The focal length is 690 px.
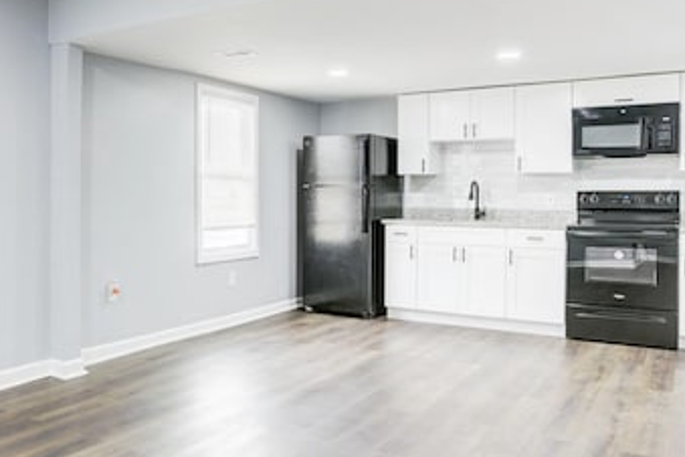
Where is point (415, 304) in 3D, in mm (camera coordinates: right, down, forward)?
(626, 673, 6469)

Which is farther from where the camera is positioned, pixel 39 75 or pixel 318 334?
pixel 318 334

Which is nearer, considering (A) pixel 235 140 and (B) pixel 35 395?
(B) pixel 35 395

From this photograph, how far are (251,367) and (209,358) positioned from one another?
363 mm

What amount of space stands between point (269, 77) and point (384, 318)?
250cm

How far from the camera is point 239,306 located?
6.13 meters

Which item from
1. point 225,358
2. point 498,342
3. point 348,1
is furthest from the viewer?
point 498,342

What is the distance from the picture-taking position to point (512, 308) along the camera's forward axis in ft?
19.9

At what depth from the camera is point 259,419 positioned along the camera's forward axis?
3.59 m

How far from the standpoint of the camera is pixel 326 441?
3325mm

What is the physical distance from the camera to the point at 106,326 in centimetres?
467

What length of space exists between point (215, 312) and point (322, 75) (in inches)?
85.6

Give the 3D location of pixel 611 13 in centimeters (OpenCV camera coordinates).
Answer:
(139, -114, 380)

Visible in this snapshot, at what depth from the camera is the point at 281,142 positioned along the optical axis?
6735mm

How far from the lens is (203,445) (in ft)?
10.5

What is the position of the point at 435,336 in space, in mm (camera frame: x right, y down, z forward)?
(723, 865, 5849)

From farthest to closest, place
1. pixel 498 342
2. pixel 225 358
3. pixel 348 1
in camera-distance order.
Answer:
pixel 498 342 → pixel 225 358 → pixel 348 1

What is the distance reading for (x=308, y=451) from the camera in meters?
3.19

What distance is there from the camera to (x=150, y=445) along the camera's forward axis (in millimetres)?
3155

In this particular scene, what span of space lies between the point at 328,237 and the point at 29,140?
3264mm

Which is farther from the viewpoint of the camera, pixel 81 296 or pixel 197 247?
pixel 197 247

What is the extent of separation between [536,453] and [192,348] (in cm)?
262

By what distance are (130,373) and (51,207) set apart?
3.85 ft
